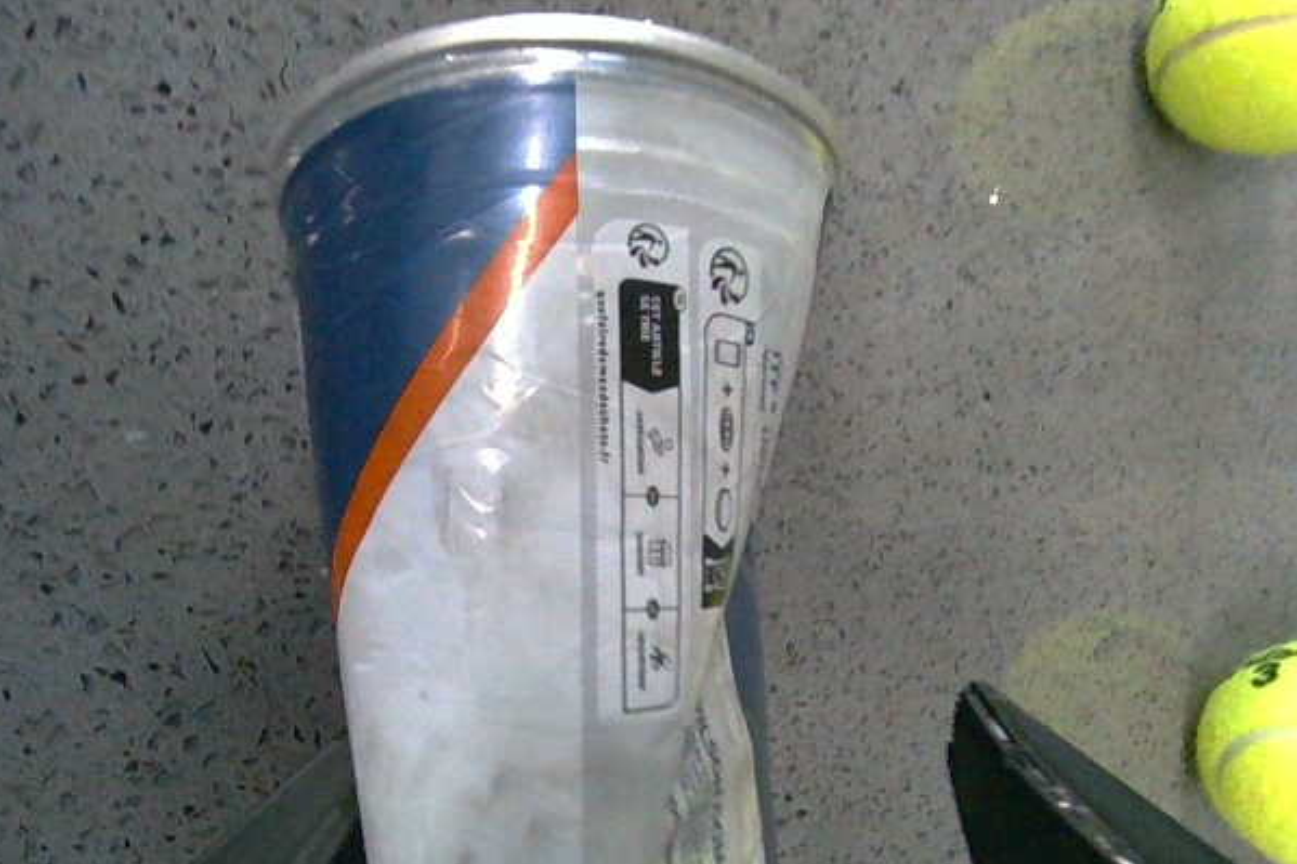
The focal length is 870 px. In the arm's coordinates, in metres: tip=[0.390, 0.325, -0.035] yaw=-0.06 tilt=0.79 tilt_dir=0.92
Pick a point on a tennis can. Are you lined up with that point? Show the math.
Tennis can: at (544, 522)
Going straight down, the gripper lands at: (677, 704)
Error right in the picture ~ -0.029 m
Error up in the picture ~ 0.017 m
Picture right, in the arm's axes = (cos(yaw), sin(yaw)) = (cos(-0.06), sin(-0.06)) = (0.998, -0.060)
Picture up, in the arm's axes = (-sin(yaw), cos(yaw)) = (0.060, 0.998)
Move = error right * picture right + error up * picture up = -0.029 * (0.998, -0.060) + 0.017 * (0.060, 0.998) = (-0.028, 0.019) m
Target = tip + move = (0.390, 0.325) + (-0.028, 0.019) = (0.362, 0.344) m
Length of the move = sqrt((-0.028)**2 + 0.019**2) = 0.034 m
Lined up (within 0.02 m)? 0.034 >= 0.02, so no
